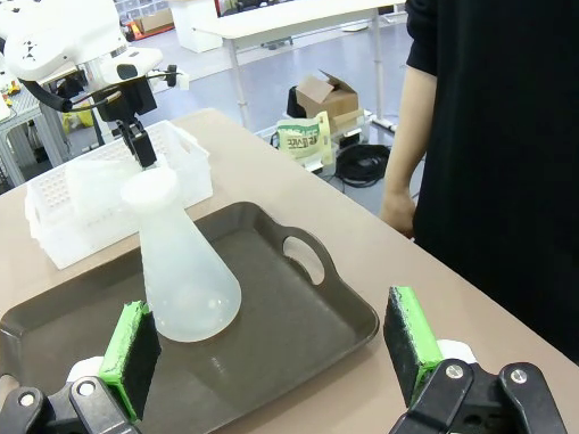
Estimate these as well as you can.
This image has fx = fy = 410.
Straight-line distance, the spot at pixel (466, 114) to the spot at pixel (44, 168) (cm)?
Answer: It's about 268.1 cm.
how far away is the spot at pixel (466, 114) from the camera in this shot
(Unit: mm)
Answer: 427 mm from the camera.
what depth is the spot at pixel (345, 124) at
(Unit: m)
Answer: Roughly 2.277 m.
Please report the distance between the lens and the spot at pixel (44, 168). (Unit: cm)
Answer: 239.0 cm, roughly.
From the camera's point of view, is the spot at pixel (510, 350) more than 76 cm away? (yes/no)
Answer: No
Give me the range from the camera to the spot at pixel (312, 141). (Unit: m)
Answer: Roughly 2.083 m from the viewpoint.
